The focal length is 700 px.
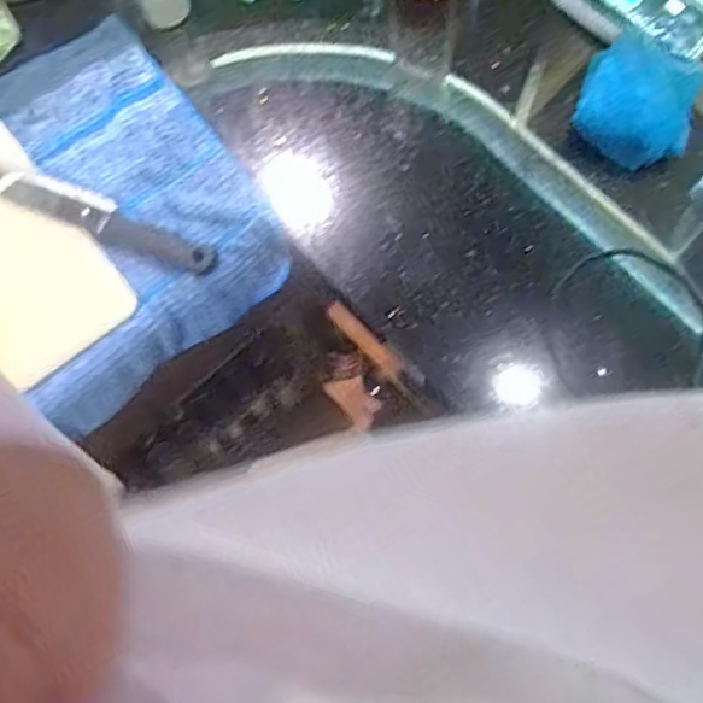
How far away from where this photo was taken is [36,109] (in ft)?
2.224

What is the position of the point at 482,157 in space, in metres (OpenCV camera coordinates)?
(0.192, -0.284, 1.033)

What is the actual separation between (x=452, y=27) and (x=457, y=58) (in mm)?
39

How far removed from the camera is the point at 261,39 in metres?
1.012

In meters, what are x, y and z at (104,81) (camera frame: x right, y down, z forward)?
(-0.235, -0.257, 0.682)

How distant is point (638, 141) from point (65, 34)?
551mm

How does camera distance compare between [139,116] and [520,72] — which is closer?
[139,116]

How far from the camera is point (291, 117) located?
3.538ft

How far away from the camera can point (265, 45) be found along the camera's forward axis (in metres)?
1.021

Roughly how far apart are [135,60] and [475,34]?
467mm

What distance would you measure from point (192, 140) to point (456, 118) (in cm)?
47.4

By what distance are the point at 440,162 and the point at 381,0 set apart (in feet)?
0.761

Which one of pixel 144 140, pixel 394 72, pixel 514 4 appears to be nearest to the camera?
pixel 144 140

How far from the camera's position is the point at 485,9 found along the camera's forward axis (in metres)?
0.912

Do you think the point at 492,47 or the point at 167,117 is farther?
the point at 492,47

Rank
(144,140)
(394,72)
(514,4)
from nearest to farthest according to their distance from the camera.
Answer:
(144,140), (514,4), (394,72)

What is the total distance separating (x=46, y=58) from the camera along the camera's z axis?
69.3 cm

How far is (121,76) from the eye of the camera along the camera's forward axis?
0.682 metres

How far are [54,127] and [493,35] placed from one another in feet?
1.859

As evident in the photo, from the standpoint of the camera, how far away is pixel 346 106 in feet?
3.422

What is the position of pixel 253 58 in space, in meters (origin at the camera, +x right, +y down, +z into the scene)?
(-0.141, -0.425, 1.036)

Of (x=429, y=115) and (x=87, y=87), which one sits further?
(x=429, y=115)

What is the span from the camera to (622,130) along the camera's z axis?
2.073 ft
